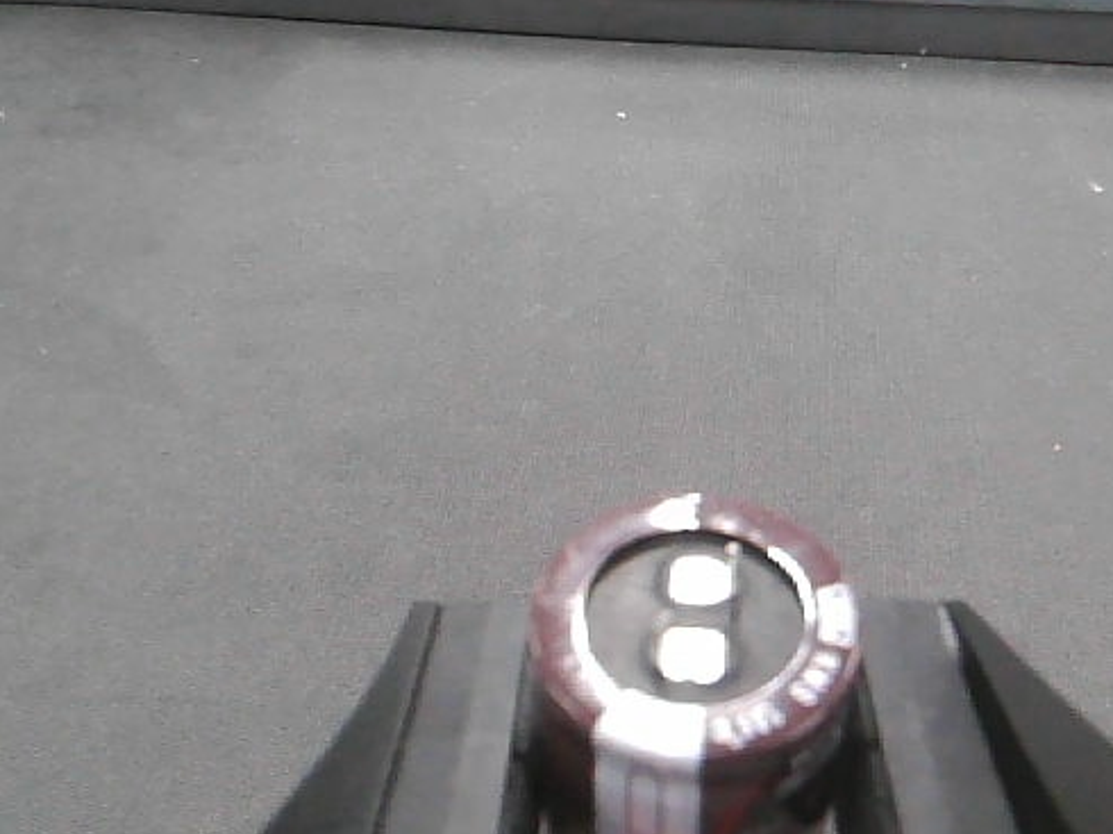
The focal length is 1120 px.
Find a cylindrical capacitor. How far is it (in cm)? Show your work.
Location: (696, 637)
Edges: (539, 727), (843, 727)
Size in the image = 843 - 539 = 304 px
Real size ≈ 2.6 cm
Distance = focal length · real size / size in the image = 1120 · 2.6 / 304 = 9.6 cm
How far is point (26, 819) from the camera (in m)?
0.372
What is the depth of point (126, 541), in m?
0.463
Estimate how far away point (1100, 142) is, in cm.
71.6
